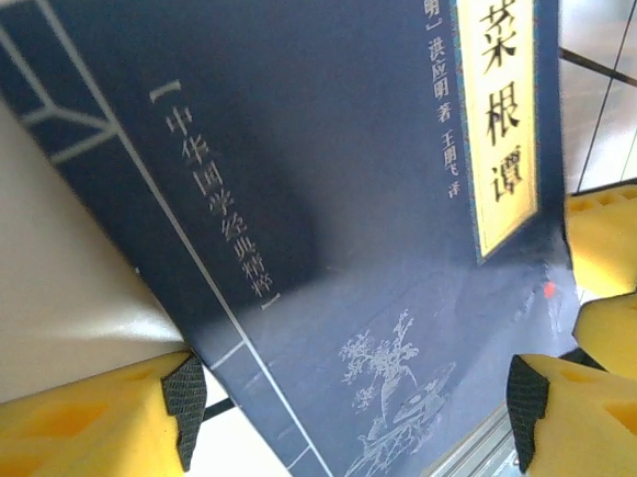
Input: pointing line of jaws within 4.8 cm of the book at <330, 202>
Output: yes
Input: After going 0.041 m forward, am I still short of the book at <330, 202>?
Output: no
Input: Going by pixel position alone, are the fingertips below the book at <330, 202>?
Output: yes
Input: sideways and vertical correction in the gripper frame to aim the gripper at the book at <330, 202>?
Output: left: 0.5 cm / up: 3.3 cm
